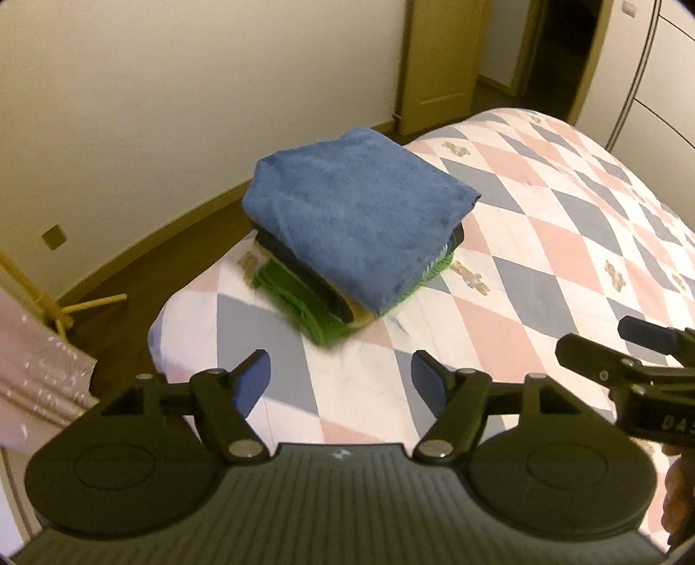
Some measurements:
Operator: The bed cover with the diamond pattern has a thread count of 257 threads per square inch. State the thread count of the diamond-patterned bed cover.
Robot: 257 threads per square inch
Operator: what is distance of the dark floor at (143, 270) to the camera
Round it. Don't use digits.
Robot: one hundred twenty-five centimetres
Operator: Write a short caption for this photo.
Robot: A stack of folded cloths sits on a diamond-patterned bed in front of a black gripper.
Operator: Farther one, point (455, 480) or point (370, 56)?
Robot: point (370, 56)
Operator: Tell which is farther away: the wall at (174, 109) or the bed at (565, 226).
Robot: the wall
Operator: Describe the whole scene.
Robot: A neat stack of folded cloths, blue on top with dark and green layers below, rests near the edge of a bed covered in pink, grey and white diamonds. Black gripper parts fill the bottom of the view, and another black gripper reaches in from the right. Behind the bed are a plain pale wall, a dark floor and a wooden door standing by an opening.
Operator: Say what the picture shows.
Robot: The picture shows a folded pile of fabric, with a blue piece on top and green beneath, on a bed with a pink, grey and white diamond pattern, seen past black gripper parts.
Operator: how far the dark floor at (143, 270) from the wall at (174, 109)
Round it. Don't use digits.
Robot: seventy centimetres
